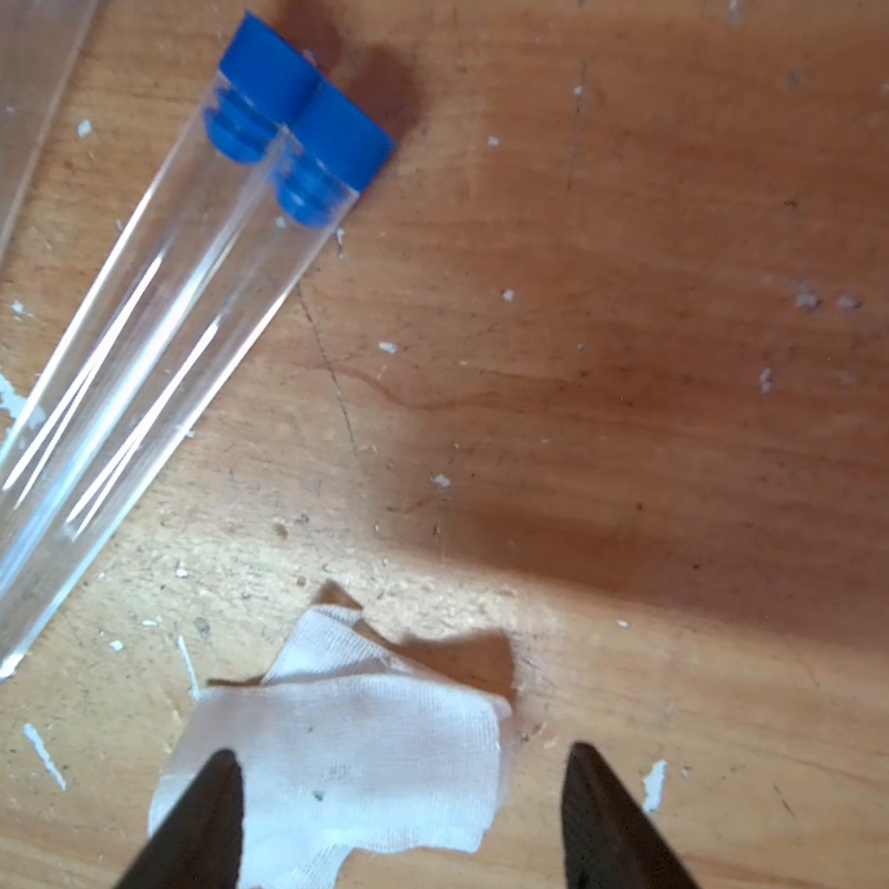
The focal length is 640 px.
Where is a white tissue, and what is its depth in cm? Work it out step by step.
Location: (372, 747)
Edge pixels: (198, 694), (464, 851)
Span in pixels = sqrt((464 - 198)**2 + (851 - 694)**2) = 309 px
Actual span ~ 7.0 cm
Depth = focal length * actual span / span in pixels = 640 * 7.0 / 309 = 14.5 cm
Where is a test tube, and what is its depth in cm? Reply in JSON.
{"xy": [0, 601], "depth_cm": 15.9}
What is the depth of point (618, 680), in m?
0.13
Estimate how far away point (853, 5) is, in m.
0.10
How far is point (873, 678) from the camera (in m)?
0.12
